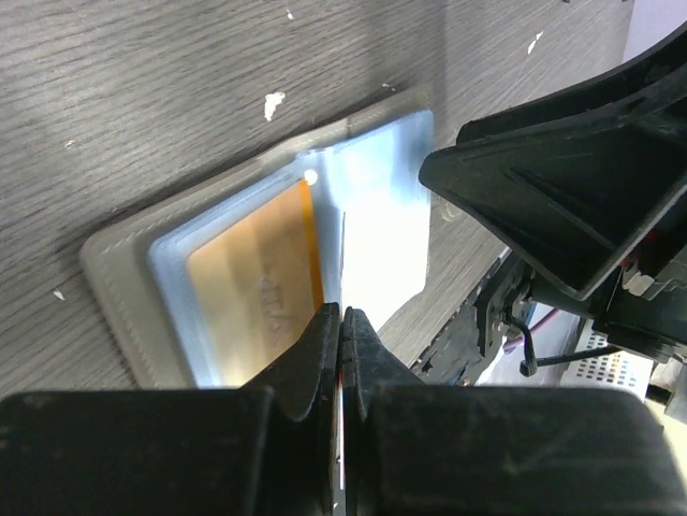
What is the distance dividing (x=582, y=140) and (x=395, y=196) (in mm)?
82

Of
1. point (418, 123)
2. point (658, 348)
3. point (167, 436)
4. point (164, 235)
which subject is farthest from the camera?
point (658, 348)

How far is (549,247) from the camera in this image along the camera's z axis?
0.584 feet

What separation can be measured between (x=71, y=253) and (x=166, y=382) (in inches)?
2.14

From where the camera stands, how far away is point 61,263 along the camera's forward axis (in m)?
0.11

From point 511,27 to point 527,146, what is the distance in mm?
147

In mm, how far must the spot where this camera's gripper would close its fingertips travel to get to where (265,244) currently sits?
36

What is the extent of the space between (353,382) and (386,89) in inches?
5.69

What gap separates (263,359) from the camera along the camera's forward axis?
17.8 centimetres

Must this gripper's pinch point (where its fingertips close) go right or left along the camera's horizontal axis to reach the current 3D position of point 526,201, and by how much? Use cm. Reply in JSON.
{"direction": "right", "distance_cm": 7.1}

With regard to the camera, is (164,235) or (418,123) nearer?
(164,235)

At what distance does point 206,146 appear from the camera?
0.442ft

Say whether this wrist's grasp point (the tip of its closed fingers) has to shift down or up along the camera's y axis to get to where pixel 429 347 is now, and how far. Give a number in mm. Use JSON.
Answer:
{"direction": "down", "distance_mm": 42}

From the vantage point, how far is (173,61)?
0.392ft

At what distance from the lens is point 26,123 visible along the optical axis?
99 millimetres

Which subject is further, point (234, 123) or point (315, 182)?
point (315, 182)

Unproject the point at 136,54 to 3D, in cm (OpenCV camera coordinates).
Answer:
(-5.0, -4.9, 11.2)

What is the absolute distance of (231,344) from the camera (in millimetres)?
162

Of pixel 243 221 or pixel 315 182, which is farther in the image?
pixel 315 182

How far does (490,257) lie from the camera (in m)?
0.36

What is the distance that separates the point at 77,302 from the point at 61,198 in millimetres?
27

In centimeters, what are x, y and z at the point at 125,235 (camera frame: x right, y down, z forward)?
(-5.8, -0.6, 12.3)

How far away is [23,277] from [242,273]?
0.06 meters

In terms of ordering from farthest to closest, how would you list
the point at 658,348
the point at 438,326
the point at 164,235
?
the point at 658,348 > the point at 438,326 > the point at 164,235

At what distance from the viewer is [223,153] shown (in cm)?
14.0

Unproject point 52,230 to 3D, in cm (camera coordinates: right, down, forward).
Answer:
(-6.9, -0.6, 10.9)

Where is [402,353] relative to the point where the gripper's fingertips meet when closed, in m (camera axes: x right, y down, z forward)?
(0.038, 0.039, 0.132)
